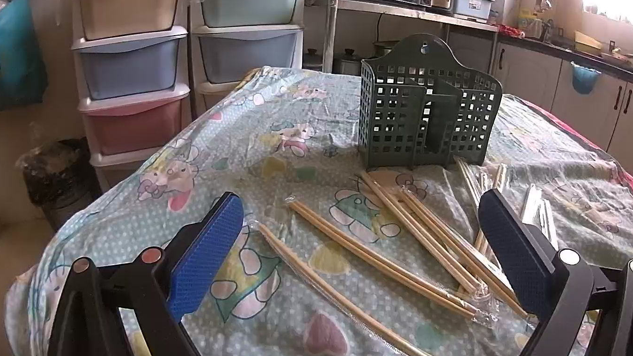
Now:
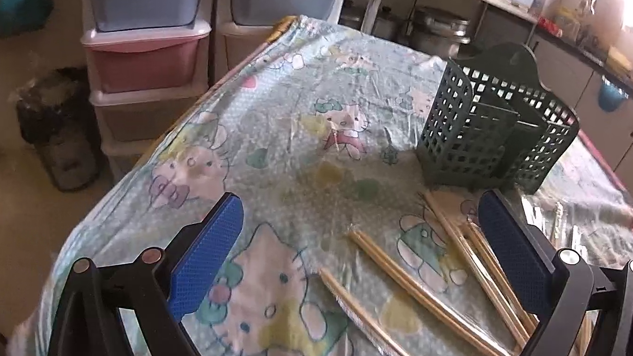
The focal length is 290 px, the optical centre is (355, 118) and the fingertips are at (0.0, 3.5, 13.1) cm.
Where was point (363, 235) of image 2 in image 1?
[299, 203]
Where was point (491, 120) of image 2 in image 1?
[401, 97]
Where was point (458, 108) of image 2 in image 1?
[370, 94]
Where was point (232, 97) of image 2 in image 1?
[202, 127]
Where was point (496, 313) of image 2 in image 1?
[433, 259]
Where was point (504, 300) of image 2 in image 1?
[442, 248]
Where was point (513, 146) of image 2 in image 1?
[435, 118]
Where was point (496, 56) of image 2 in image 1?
[407, 49]
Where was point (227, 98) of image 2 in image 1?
[198, 128]
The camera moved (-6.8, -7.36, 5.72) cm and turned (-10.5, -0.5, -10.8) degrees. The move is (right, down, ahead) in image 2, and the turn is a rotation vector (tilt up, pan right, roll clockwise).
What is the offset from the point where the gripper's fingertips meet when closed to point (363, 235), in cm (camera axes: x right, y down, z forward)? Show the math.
Same point in image 1: (299, 203)
Lens distortion: small
Without the rotation = (299, 203) rotated by (10.5, 0.5, 10.8) degrees = (294, 137)
Disparity in y = 137 − 235 = -98 px
Pixels from centre = 137 − 118 = 19 px
Depth = (focal length × move down − pixels from centre × move ahead) ÷ disparity = (290 × (-7.36) − 19 × 5.72) ÷ (-98) = (-2134.4 − 108.68) ÷ (-98) = -2243.08 ÷ (-98) = 22.9 cm
Right of the camera ≈ 0.6 cm
Down from the camera ≈ 9.8 cm
Offset = (right, down, depth) − fingertips = (0.6, 9.8, 22.9) − (0.0, 3.5, 13.1) = (0.6, 6.3, 9.8) cm
Between the fingers? no
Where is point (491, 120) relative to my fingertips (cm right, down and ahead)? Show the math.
Same point in image 1: (401, 97)
Lens distortion: too large to triangulate
Depth ≈ 25.8 cm
Right of the camera ≈ 13.1 cm
Down from the camera ≈ 0.2 cm
Offset = (right, down, depth) − fingertips = (13.1, 0.2, 25.8) − (0.0, 3.5, 13.1) = (13.1, -3.3, 12.7) cm
Between the fingers? no
